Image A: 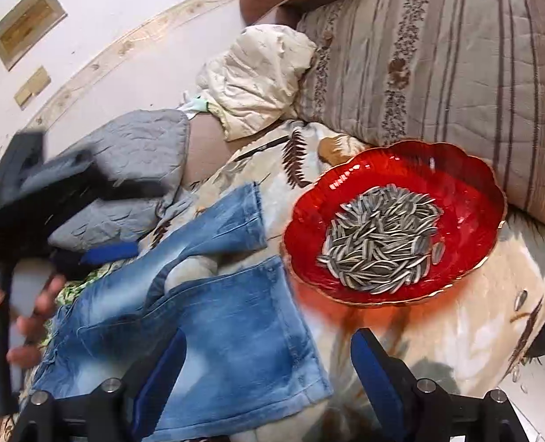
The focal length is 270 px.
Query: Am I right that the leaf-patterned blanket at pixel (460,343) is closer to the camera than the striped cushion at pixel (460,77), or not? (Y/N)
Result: Y.
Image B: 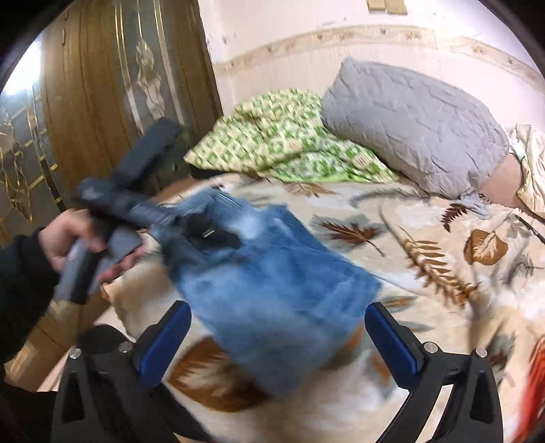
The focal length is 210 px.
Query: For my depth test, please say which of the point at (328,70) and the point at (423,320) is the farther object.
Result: The point at (328,70) is the farther one.
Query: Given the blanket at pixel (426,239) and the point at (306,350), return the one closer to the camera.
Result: The point at (306,350) is closer.
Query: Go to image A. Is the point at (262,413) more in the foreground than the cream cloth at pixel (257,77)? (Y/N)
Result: Y.
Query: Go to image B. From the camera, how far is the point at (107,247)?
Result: Roughly 6.0 inches from the viewpoint.
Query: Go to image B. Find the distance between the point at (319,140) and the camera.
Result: 21.6 inches, roughly.
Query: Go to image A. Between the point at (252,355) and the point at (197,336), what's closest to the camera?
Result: Should be the point at (252,355).
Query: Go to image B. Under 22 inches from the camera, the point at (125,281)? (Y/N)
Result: Y.
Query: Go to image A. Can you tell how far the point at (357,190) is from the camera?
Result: Close to 12.0 inches.
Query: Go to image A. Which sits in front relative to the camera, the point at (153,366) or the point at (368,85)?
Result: The closer one is the point at (153,366).
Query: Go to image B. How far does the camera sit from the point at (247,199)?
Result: 20.1 inches, roughly.
